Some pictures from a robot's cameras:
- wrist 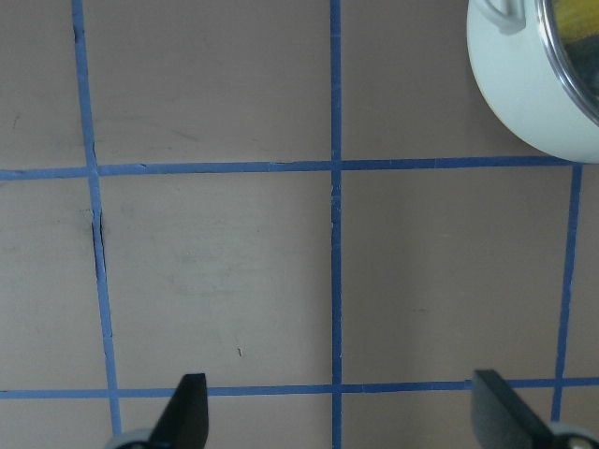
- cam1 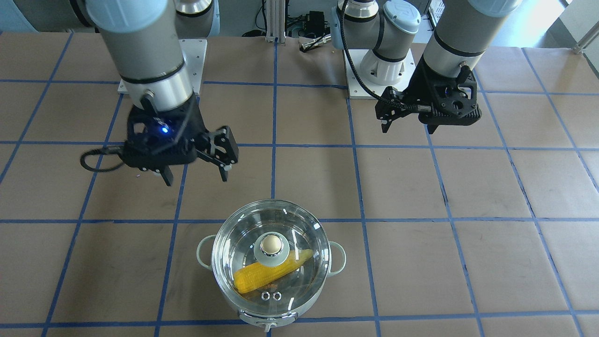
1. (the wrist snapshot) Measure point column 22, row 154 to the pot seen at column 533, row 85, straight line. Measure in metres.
Around 0.453 m
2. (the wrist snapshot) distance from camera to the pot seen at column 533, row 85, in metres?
Around 0.307 m
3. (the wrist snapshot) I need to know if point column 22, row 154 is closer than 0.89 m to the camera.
Yes
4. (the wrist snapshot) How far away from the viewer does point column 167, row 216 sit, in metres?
Around 0.432 m
